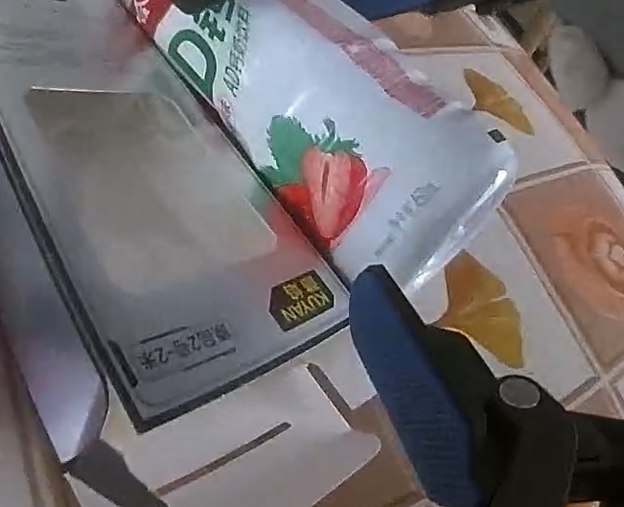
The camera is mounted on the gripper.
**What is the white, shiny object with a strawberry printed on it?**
It looks like a drink pouch or its plastic packaging.

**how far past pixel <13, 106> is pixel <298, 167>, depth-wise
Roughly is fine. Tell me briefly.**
Estimated 4 cm.

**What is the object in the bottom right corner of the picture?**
It is a blue and black finger of the gripper.

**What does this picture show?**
A gripper's blue and black finger is beside a flat grey package and a white drink pouch, on a surface with a pattern of squares and yellow leaves.

